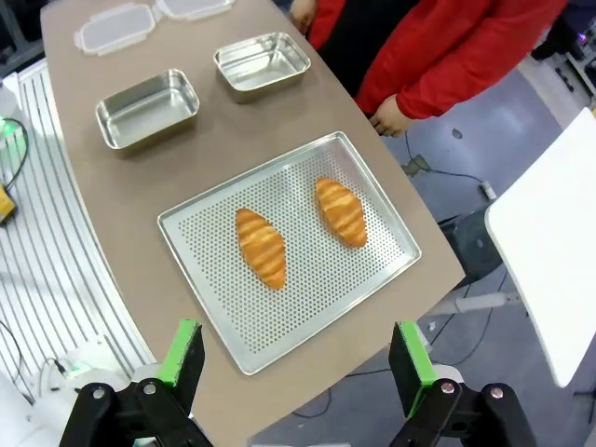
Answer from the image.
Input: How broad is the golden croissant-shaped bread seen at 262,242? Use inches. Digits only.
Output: 2.7
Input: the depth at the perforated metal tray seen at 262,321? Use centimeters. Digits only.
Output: 54.7
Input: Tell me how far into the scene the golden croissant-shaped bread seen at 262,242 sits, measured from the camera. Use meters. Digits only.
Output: 0.535
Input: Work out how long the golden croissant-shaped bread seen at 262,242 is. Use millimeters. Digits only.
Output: 123
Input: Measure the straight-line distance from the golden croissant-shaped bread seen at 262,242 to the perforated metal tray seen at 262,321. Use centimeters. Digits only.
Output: 13.4
